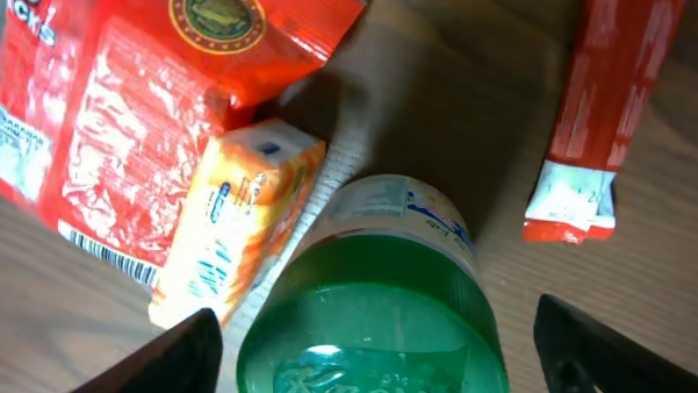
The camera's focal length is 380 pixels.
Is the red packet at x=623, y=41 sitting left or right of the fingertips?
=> right
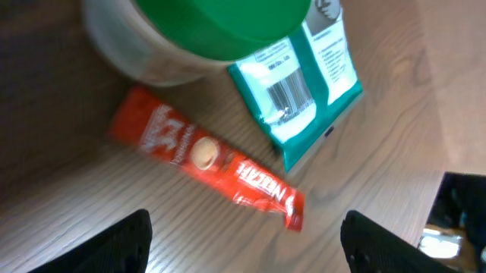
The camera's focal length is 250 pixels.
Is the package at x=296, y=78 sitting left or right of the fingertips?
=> right
